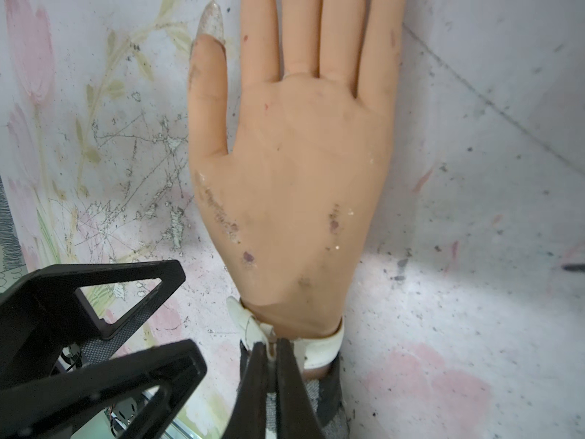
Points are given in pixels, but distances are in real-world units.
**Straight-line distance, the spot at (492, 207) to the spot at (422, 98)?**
2 inches

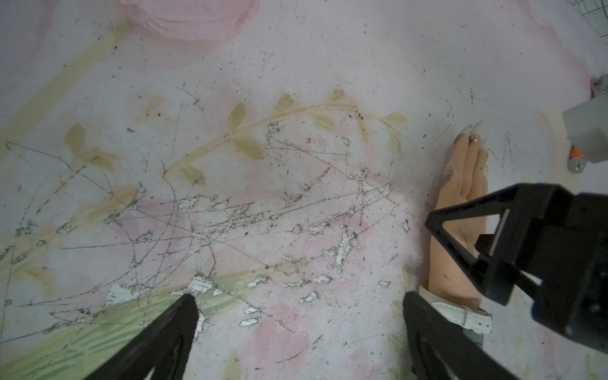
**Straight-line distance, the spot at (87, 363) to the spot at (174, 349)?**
5 inches

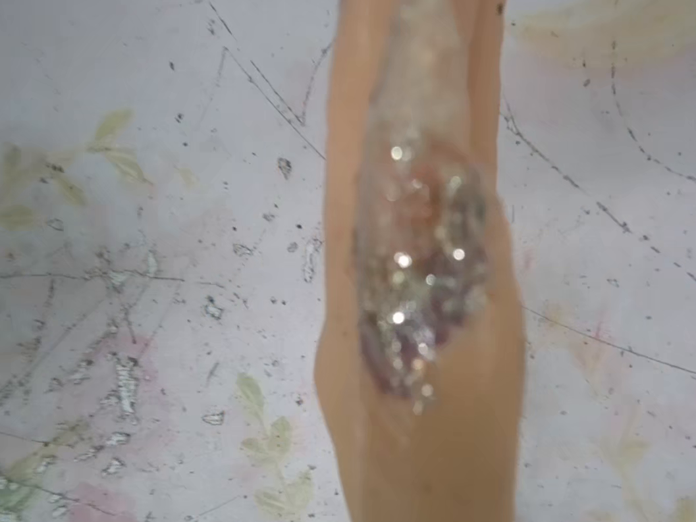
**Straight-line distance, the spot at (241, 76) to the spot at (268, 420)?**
7 inches

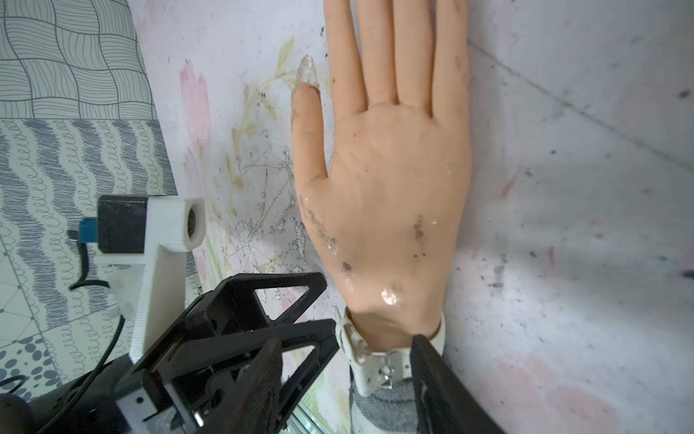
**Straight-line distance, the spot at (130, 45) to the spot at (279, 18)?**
21 inches

